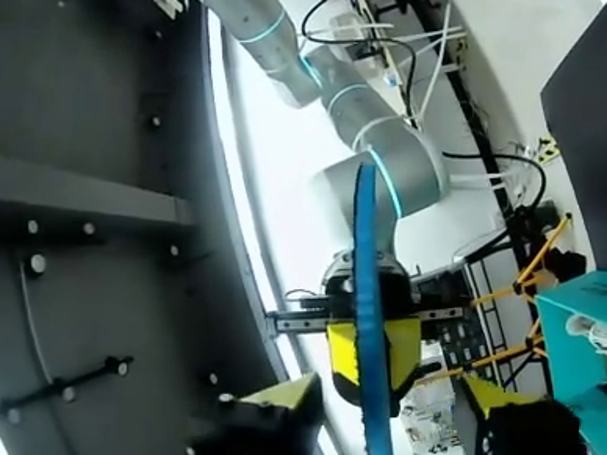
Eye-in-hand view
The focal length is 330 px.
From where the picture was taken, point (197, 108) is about 354 cm away.
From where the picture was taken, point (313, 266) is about 325 cm away.
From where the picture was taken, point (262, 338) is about 304 cm away.
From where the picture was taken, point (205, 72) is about 346 cm away.
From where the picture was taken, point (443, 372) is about 227 cm away.
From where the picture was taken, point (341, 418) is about 314 cm away.
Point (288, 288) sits 333 cm from the camera.
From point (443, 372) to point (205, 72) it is 394 cm.
